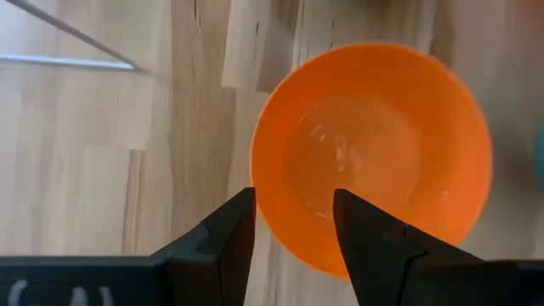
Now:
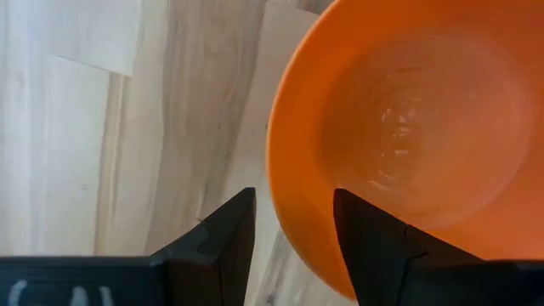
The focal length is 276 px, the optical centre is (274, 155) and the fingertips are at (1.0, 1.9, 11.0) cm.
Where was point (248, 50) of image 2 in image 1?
[228, 123]
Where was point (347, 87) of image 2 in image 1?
[298, 135]
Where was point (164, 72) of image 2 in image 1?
[170, 144]
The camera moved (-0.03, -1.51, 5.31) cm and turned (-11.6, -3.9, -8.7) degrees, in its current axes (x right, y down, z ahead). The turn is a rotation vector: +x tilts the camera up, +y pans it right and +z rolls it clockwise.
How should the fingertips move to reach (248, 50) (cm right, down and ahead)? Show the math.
Match in image 1: (228, 123)
Lens distortion: small
Corrected for the turn = (228, 123) rotated by (11.6, 3.9, 8.7) degrees = (255, 59)
Parallax in y = 59 - 50 = 9 px, too small to triangulate
Estimated depth: about 12.5 cm
Right of the camera = (x - centre x) * depth / focal length = (248 - 274) * 12.5 / 276 = -1.2 cm
Down from the camera = (y - centre y) * depth / focal length = (50 - 155) * 12.5 / 276 = -4.8 cm
Offset = (right, down, depth) - fingertips = (-1.2, -4.8, 12.5) - (1.0, 1.9, 11.0) = (-2.2, -6.7, 1.5) cm
Is that point where the fingertips would close? no
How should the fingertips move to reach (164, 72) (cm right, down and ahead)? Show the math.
Match in image 1: (170, 144)
Lens distortion: small
Corrected for the turn = (170, 144) rotated by (11.6, 3.9, 8.7) degrees = (195, 73)
Parallax in x = 195 - 164 = 31 px
Pixels from centre = 195 - 274 = -79 px
Depth = (focal length * move right - pixels from centre * move ahead) / parallax = (276 * (-0.03) - (-79) * 5.31) / 31 = (-8.28 - (-419.49)) / 31 = 411.21 / 31 = 13.3 cm
Right of the camera = (x - centre x) * depth / focal length = (164 - 274) * 13.3 / 276 = -5.3 cm
Down from the camera = (y - centre y) * depth / focal length = (72 - 155) * 13.3 / 276 = -4.0 cm
Offset = (right, down, depth) - fingertips = (-5.3, -4.0, 13.3) - (1.0, 1.9, 11.0) = (-6.3, -5.9, 2.3) cm
Is that point where the fingertips would close? no
